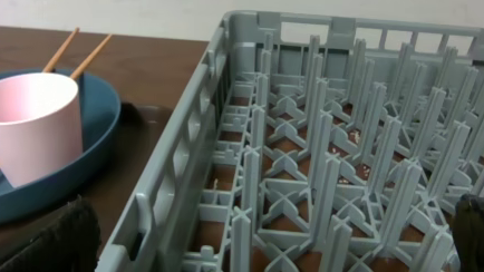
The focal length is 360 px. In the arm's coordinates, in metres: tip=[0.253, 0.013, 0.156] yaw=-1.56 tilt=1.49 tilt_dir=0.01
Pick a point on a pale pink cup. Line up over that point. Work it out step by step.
Pale pink cup: at (21, 110)
Spot straight below the gripper: below the picture
Gap right in the picture ~ -0.208 m
Gap up in the picture ~ 0.191 m
Picture right, in the arm's axes = (cos(yaw), sin(yaw)) = (cos(-1.56), sin(-1.56)) = (0.011, -1.000)
Picture up, in the arm's axes = (-sin(yaw), cos(yaw)) = (1.000, 0.011)
Move = gap right * picture right + gap up * picture up = -0.208 * (0.011, -1.000) + 0.191 * (1.000, 0.011) = (0.189, 0.210) m
Goal = tip + move = (0.253, 0.013) + (0.189, 0.210) = (0.442, 0.223) m
Distance to move = sqrt(0.189**2 + 0.210**2) = 0.283 m
Already lined up (within 0.02 m)? 0.283 >= 0.02, so no
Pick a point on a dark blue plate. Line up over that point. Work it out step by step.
Dark blue plate: at (1, 203)
Spot straight below the gripper: below the picture
Gap right in the picture ~ -0.183 m
Gap up in the picture ~ 0.113 m
Picture right, in the arm's axes = (cos(yaw), sin(yaw)) = (cos(-1.56), sin(-1.56)) = (0.011, -1.000)
Picture up, in the arm's axes = (-sin(yaw), cos(yaw)) = (1.000, 0.011)
Move = gap right * picture right + gap up * picture up = -0.183 * (0.011, -1.000) + 0.113 * (1.000, 0.011) = (0.111, 0.184) m
Goal = tip + move = (0.253, 0.013) + (0.111, 0.184) = (0.364, 0.197) m
Distance to move = sqrt(0.111**2 + 0.184**2) = 0.215 m
Already lined up (within 0.02 m)? 0.215 >= 0.02, so no
